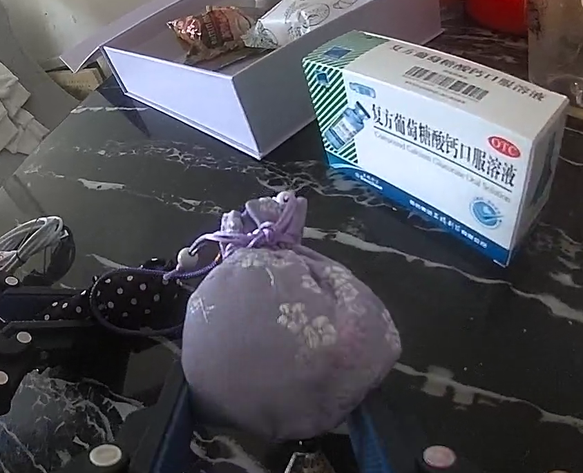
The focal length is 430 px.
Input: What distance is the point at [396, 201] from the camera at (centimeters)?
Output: 21.9 cm
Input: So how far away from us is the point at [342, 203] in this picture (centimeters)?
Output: 23.0 cm
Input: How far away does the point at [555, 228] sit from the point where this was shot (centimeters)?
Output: 18.6 cm
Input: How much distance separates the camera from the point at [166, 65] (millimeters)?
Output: 276 mm
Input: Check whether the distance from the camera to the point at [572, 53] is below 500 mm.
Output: yep
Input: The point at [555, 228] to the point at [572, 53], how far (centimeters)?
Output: 11.2 cm
